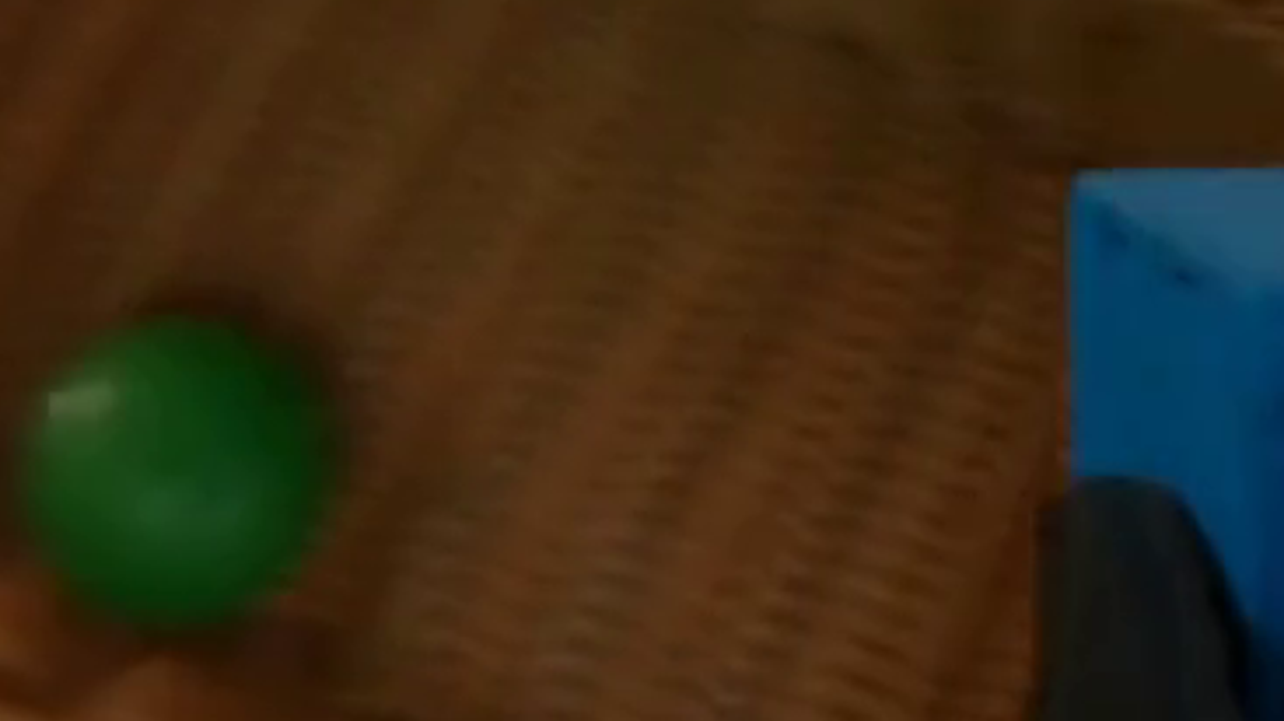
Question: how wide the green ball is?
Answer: Around 4.3 cm.

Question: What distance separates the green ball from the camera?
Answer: Around 30.5 cm.

